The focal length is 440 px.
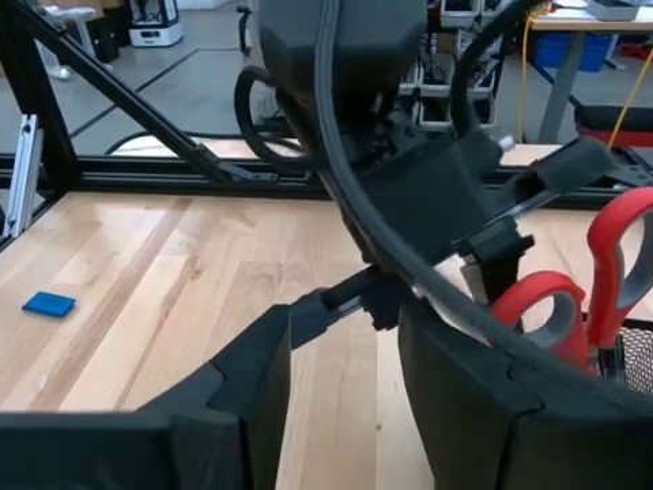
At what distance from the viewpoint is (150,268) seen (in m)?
0.442

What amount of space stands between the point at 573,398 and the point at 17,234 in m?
0.587

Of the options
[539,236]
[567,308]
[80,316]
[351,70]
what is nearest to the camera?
[351,70]

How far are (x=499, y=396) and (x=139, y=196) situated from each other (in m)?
0.576

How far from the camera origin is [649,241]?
0.182 meters

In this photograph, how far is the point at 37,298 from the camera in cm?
39.9

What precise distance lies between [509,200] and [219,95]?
3.477 meters

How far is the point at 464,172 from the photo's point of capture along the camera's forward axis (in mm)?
164

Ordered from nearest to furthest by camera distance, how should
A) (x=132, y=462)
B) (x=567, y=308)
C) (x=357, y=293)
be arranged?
(x=132, y=462)
(x=567, y=308)
(x=357, y=293)

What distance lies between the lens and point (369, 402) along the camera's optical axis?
0.320m

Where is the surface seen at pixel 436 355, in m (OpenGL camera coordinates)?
(0.020, -0.021, -0.083)

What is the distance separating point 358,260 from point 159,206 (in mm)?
266

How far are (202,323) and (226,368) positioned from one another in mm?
330

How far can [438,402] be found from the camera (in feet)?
0.270

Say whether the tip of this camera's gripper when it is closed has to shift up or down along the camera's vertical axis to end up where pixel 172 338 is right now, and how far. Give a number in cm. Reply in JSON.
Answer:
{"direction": "down", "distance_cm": 6.1}

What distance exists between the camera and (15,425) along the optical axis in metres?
0.033

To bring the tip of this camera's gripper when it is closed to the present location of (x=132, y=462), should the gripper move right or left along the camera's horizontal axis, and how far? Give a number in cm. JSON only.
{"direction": "left", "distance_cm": 2.0}

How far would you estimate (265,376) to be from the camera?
0.069 meters

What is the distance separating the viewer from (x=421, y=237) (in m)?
0.167

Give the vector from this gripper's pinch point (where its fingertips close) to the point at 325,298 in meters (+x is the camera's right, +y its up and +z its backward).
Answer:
(-0.005, -0.008, -0.112)

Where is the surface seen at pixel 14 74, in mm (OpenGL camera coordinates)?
(-359, 197, -481)

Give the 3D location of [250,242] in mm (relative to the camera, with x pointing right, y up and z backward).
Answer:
(-84, 2, -479)

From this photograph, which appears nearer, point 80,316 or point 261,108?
point 80,316

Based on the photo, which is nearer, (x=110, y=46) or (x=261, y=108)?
(x=261, y=108)

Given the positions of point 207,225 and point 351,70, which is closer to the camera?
point 351,70

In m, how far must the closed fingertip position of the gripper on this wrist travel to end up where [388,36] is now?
0.097

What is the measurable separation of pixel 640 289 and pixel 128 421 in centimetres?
21.2
